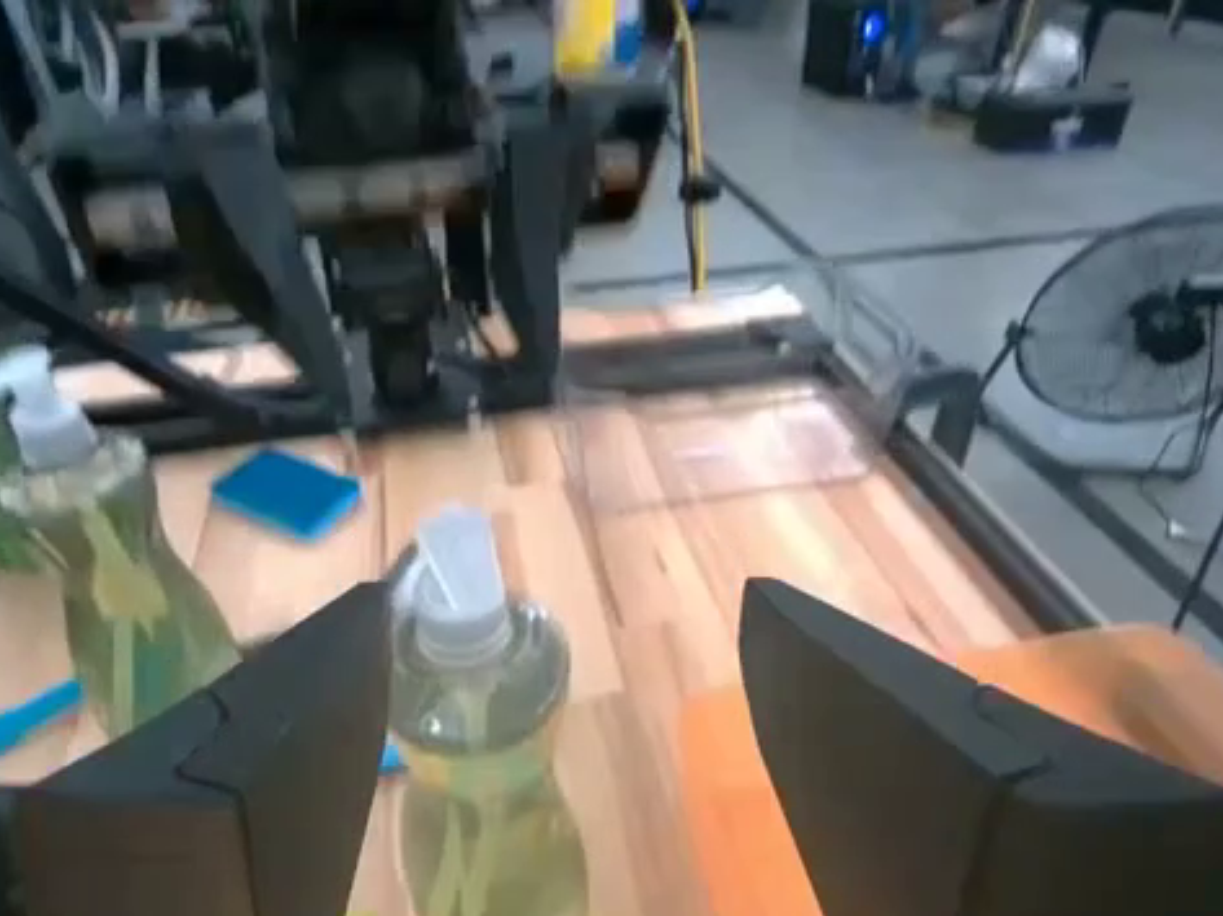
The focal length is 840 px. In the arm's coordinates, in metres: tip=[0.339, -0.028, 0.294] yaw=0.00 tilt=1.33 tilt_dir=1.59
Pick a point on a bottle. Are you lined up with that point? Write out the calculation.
Bottle: pixel (148, 635)
Going straight down, the gripper lands: below the image
Error right in the image ~ -0.187 m
Error up in the image ~ 0.199 m
Image right, in the arm's axes = (cos(yaw), sin(yaw)) = (cos(0.00), sin(0.00)) = (1.000, 0.000)
Image up, in the arm's axes = (-sin(yaw), cos(yaw)) = (0.000, 1.000)
Move = error right * image right + error up * image up = -0.187 * (1.000, 0.000) + 0.199 * (0.000, 1.000) = (-0.187, 0.199) m
Target = tip + move = (0.339, -0.028) + (-0.187, 0.199) = (0.152, 0.171) m
Length of the move = sqrt((-0.187)**2 + 0.199**2) = 0.273 m
Lined up (within 0.02 m)? 0.273 >= 0.02, so no
